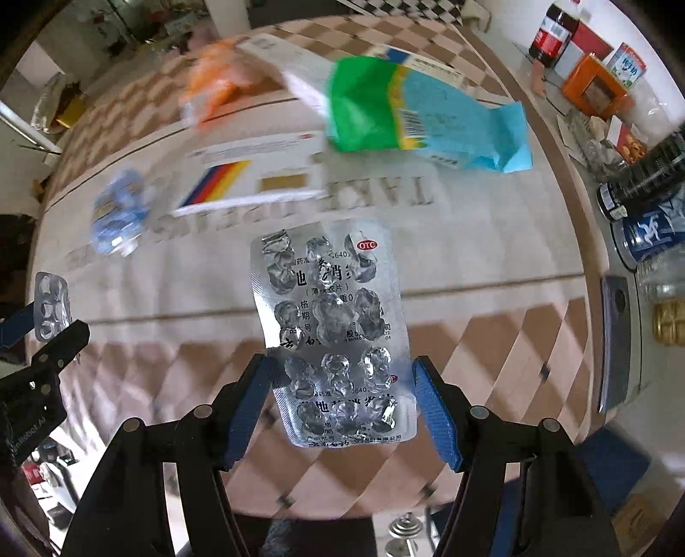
- Is pixel (151,164) located more distant from the camera compared to the longer silver blister pack at (332,325)? Answer yes or no.
- Yes
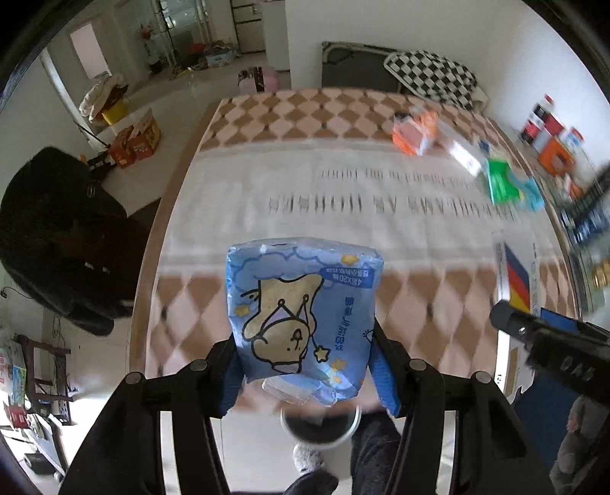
- Is the round dark-mouthed bin at (320,428) located more distant from the camera compared to the table at (183,289)? Answer yes or no.
- Yes
